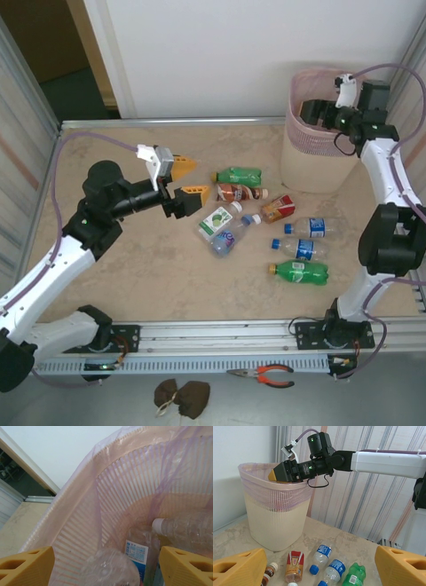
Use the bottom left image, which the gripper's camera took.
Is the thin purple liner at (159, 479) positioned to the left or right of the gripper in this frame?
right
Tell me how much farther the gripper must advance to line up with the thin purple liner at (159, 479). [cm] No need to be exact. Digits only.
11
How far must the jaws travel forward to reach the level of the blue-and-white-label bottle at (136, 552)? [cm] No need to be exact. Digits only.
9
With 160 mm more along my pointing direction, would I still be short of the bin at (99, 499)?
No.
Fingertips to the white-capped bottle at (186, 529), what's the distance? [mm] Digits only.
158
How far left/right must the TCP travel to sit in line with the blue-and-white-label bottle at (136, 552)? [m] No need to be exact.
0.05 to the right
